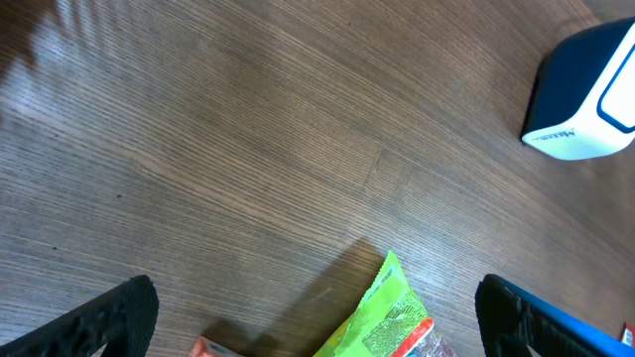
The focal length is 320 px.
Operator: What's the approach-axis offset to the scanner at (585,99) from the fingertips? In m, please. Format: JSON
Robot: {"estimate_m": 0.217}
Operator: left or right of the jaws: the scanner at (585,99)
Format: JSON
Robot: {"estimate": "right"}
